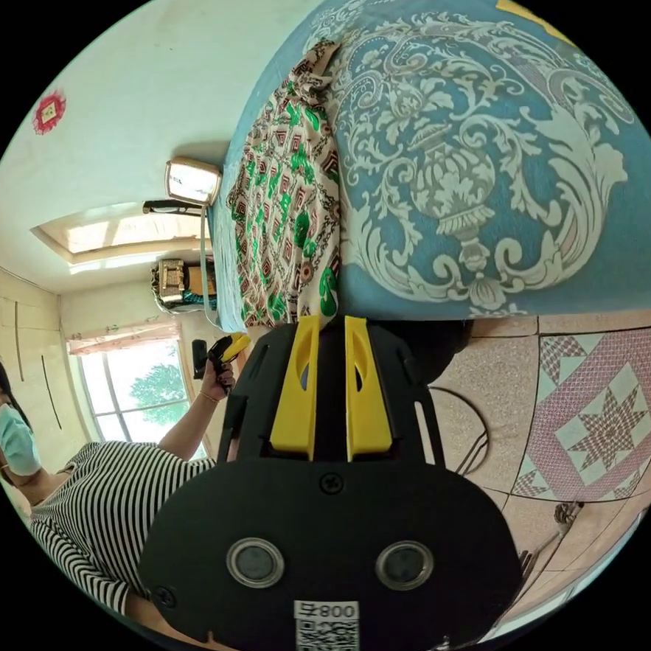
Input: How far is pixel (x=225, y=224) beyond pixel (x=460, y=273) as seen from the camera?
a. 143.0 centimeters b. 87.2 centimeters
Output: b
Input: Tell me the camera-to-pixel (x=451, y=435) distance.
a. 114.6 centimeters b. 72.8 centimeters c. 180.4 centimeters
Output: b
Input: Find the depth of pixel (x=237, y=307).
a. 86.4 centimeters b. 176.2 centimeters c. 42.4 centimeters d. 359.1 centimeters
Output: a
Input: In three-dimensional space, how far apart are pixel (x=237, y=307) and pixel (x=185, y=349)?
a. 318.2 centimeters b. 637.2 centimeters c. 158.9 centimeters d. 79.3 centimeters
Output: a
